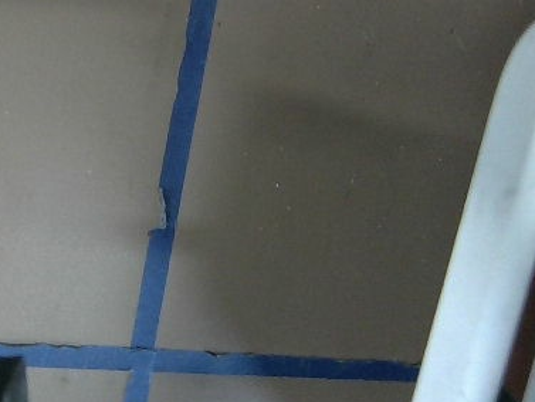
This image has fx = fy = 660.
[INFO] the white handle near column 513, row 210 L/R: Right.
